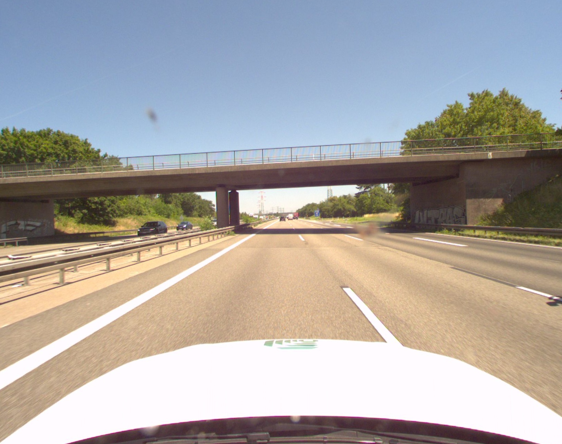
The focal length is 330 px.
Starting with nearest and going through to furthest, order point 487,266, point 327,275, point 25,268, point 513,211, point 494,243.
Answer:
point 25,268 < point 327,275 < point 487,266 < point 494,243 < point 513,211

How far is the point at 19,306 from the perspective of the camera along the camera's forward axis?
6.04 m

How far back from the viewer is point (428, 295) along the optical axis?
6.33 m

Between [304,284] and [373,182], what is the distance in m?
31.4

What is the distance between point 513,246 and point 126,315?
54.8 feet

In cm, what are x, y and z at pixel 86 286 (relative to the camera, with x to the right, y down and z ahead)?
(-433, 142, 758)

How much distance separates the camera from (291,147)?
28407 millimetres

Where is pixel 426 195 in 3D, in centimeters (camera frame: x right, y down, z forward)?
(1545, -279, 3489)

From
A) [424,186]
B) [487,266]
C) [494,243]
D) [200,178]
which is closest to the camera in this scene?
[487,266]

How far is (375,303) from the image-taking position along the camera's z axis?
5.82 metres

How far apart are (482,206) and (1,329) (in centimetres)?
3039

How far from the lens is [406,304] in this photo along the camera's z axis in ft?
18.9

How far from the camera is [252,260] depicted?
1185 centimetres

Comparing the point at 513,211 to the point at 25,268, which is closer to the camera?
the point at 25,268

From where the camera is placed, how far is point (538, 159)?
26.4m

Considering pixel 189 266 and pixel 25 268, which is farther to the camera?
pixel 189 266

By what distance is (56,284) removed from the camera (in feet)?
27.4

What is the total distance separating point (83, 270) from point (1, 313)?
5.11m

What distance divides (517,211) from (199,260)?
917 inches

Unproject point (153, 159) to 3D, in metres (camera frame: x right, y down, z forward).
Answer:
(-11.40, -5.54, 30.00)

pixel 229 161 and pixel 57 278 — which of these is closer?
pixel 57 278

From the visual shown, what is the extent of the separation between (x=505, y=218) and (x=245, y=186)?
83.4 feet

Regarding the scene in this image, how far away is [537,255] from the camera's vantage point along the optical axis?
12087 mm
